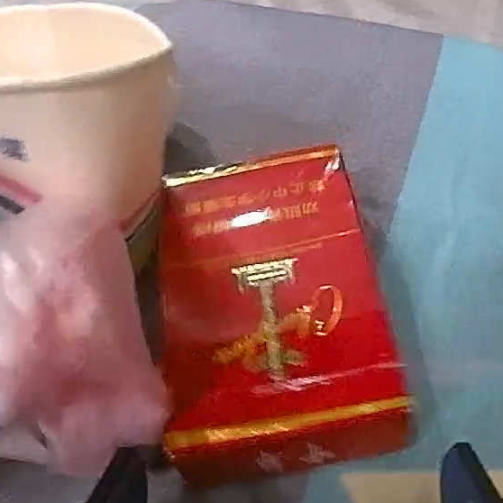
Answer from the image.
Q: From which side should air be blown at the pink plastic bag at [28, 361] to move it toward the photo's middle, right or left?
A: Left.
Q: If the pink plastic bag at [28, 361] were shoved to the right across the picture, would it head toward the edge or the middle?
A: The middle.
